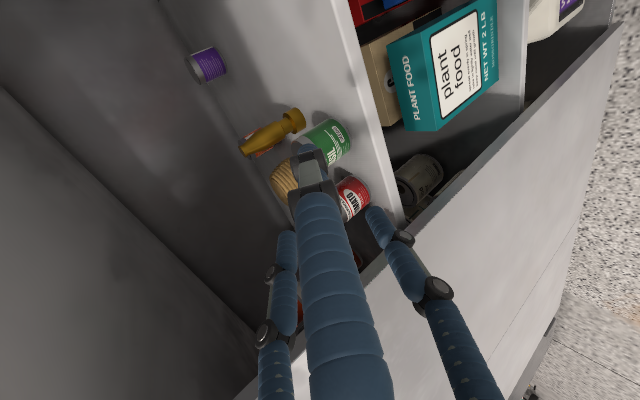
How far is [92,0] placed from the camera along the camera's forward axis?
48.6cm

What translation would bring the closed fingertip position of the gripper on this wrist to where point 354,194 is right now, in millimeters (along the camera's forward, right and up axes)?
(134, 41, 17)

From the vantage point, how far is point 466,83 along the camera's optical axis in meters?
0.387

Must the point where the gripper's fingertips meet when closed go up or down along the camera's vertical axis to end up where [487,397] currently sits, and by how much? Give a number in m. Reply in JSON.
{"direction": "down", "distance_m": 0.058}

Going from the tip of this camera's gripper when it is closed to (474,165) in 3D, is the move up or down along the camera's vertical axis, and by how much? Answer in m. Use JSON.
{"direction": "up", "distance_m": 0.059}

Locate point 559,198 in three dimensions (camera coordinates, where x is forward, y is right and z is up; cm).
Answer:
(61.3, 62.1, 0.4)

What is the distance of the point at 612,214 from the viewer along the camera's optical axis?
3.072 feet

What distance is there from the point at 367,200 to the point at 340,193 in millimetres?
42

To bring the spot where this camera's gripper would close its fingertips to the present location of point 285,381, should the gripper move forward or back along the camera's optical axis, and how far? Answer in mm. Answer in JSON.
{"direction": "back", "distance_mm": 70}

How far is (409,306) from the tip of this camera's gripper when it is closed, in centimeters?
21.9

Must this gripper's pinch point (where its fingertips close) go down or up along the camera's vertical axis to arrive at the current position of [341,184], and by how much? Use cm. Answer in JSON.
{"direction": "up", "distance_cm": 3.0}

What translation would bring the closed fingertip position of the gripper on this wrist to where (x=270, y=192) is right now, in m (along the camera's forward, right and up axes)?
(0.634, -0.174, 0.035)

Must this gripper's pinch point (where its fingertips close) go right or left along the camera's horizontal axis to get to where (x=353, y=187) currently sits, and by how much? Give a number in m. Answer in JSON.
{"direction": "right", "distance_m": 0.040}

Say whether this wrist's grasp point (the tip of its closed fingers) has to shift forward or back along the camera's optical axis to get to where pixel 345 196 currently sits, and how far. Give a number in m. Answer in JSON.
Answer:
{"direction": "forward", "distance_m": 0.130}

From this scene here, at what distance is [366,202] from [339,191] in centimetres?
4.3

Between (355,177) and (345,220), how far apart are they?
61mm

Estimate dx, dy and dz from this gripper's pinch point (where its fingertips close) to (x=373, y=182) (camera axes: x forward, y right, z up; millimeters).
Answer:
(128, 64, 32)

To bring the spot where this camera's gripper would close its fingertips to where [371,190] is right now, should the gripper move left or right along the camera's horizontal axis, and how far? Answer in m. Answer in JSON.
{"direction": "right", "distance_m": 0.065}

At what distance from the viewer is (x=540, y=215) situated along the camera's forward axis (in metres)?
0.552

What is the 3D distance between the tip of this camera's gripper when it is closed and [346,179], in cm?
15.7
